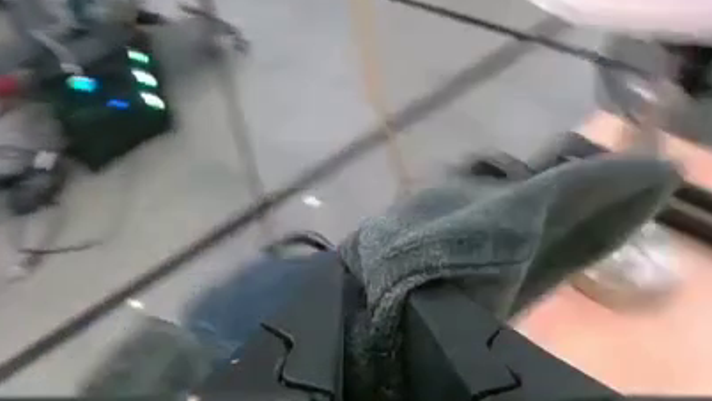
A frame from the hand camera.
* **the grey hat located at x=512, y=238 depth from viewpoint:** 10 cm
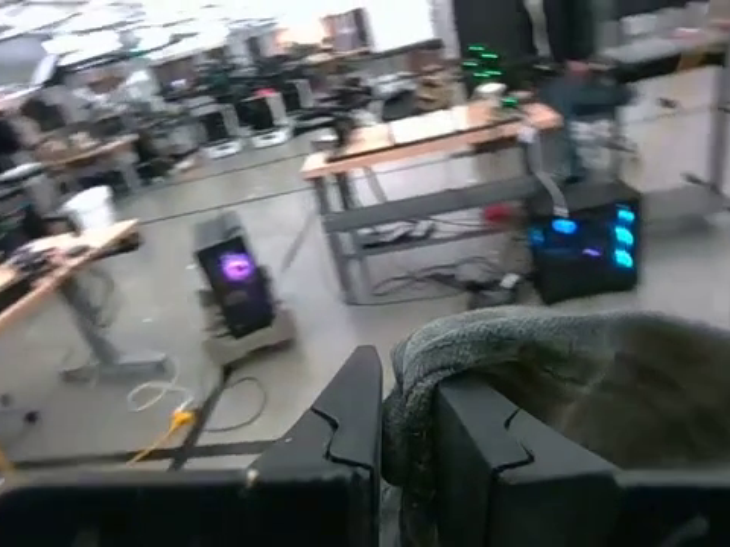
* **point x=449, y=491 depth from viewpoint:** 8 cm
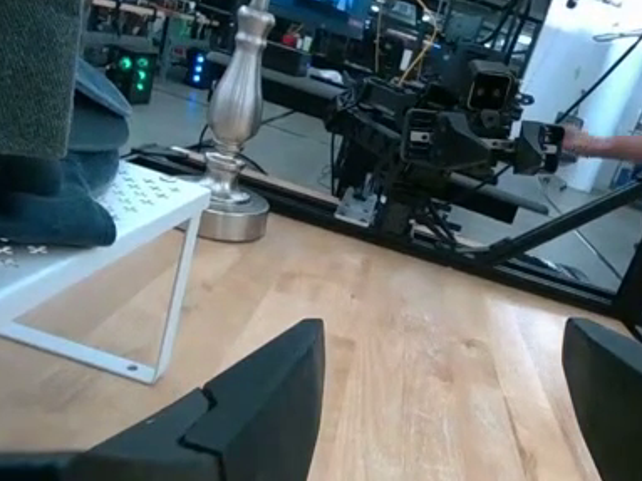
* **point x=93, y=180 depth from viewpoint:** 28 cm
